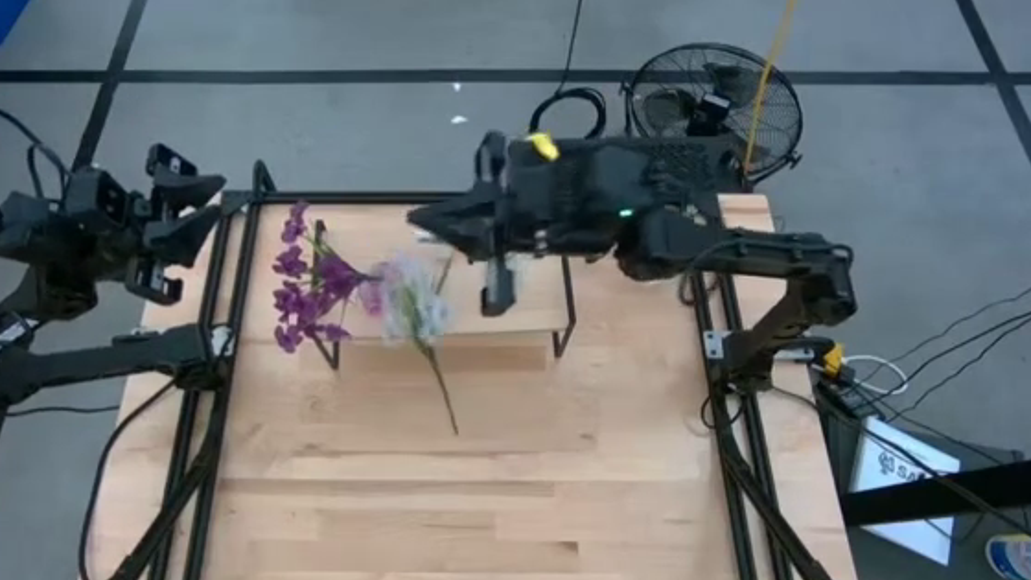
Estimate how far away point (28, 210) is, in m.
0.57
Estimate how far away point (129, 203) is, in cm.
61.3
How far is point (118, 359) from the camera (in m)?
0.87
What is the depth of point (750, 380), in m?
0.90
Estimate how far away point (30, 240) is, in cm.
56.9
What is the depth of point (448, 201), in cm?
54.3
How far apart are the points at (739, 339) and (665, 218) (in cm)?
41.1
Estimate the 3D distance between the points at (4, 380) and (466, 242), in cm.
66.9
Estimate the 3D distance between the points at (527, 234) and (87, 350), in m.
0.70
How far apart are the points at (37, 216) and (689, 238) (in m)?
0.65
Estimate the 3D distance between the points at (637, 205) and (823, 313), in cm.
31.9
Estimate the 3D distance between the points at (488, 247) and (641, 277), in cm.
17.4
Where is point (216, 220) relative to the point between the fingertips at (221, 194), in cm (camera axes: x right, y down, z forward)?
-0.4, 2.6, -0.3
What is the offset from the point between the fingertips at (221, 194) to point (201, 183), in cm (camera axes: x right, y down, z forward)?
-2.5, -1.3, 1.1
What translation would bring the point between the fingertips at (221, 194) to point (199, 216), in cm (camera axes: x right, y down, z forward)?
-1.7, 2.4, -1.1
